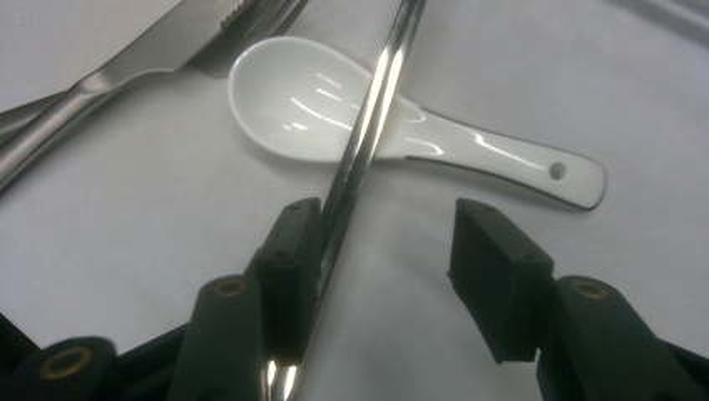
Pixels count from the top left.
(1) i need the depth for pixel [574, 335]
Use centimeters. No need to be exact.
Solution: 6 cm.
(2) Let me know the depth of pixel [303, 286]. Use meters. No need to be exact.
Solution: 0.07 m.
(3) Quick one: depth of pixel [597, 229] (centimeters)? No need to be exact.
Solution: 13 cm.
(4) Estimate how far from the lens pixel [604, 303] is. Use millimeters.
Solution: 63 mm.
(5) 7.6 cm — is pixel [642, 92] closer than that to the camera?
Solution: No.
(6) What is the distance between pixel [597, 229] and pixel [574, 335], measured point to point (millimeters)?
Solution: 87 mm.
